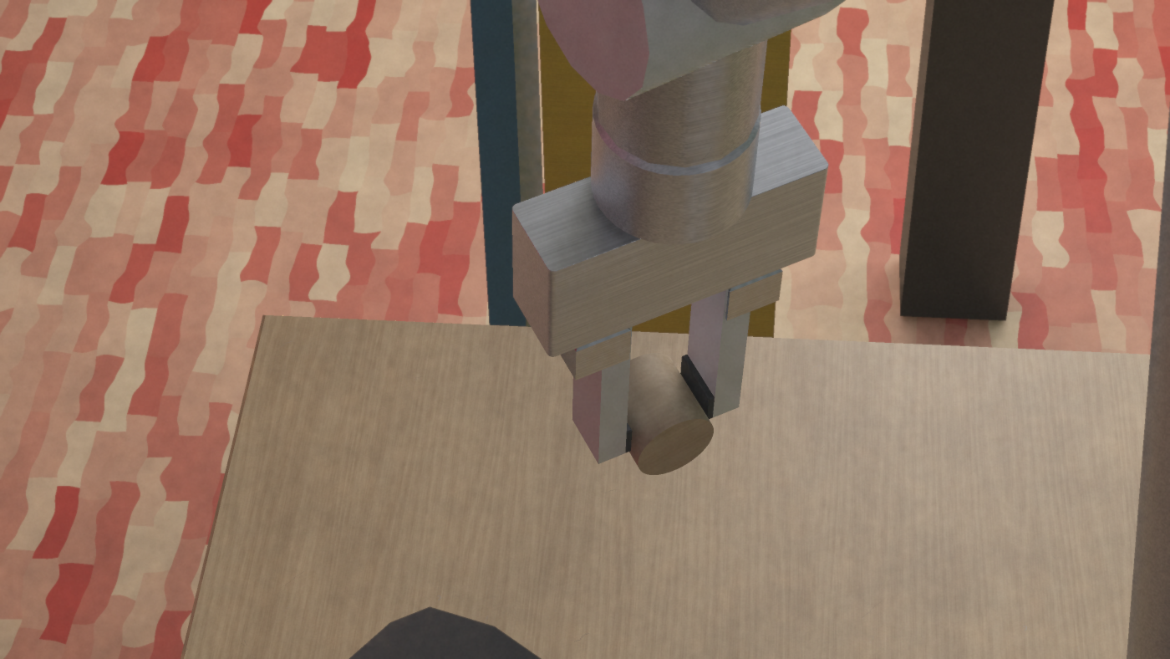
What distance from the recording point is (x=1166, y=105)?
105.37 inches

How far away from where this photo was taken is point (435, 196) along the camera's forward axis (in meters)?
2.59

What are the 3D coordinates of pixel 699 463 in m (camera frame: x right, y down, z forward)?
(0.053, 0.062, 1.134)

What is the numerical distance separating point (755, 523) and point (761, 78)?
377 mm

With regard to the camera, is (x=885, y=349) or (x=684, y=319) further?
(x=684, y=319)

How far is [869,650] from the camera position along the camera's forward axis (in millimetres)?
1058

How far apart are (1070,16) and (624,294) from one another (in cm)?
206.0

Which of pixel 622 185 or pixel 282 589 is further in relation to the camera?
pixel 282 589

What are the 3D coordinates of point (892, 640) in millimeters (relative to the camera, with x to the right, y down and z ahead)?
(133, 134, 1061)

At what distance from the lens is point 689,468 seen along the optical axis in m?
1.13

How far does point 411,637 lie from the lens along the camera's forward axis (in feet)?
1.79

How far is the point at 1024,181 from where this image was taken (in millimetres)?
2311

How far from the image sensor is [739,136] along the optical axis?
0.78 meters

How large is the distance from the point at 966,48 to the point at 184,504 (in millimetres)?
832

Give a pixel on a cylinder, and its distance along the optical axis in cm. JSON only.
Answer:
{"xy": [663, 416], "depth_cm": 91.3}

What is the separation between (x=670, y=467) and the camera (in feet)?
3.06

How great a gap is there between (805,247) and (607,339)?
76mm

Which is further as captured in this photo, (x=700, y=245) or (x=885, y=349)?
(x=885, y=349)
